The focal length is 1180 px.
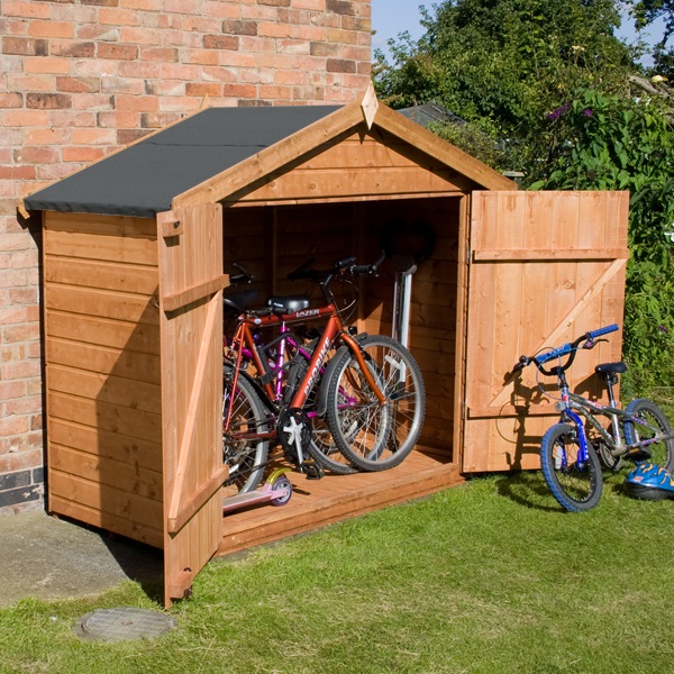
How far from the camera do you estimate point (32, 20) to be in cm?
664

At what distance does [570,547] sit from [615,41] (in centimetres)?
2559

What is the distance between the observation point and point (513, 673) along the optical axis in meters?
5.09

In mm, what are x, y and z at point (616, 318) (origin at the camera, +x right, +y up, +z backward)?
(1848, 123, -7793)

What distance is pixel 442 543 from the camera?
6645mm

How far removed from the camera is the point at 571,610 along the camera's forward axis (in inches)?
226

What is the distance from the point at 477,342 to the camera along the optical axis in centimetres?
758

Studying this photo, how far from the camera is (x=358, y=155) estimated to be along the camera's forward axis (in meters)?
6.78

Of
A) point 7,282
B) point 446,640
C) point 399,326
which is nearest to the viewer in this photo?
point 446,640

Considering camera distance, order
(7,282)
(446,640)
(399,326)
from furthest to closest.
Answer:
(399,326), (7,282), (446,640)

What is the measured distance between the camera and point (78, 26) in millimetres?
6840

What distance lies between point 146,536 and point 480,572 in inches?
70.3

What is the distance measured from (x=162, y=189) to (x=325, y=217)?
8.80 ft

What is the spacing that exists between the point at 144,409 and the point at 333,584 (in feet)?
4.35

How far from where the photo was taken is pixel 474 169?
7.34 metres

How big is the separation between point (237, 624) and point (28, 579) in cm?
124

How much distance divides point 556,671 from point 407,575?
3.94ft

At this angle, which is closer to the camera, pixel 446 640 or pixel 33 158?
pixel 446 640

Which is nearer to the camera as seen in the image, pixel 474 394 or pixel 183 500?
pixel 183 500

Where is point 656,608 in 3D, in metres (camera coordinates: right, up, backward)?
(1.58, -1.34, -5.81)

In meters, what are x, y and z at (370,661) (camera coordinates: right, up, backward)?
(0.15, -1.42, -5.17)

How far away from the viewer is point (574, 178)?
9.41 meters
